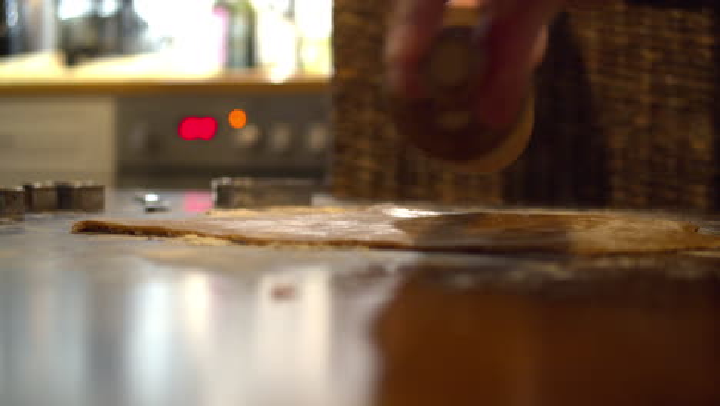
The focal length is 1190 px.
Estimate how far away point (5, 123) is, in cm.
293.8
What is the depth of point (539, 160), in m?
2.00
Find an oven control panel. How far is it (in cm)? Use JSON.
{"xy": [222, 137], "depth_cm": 266.8}
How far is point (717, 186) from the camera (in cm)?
195.4
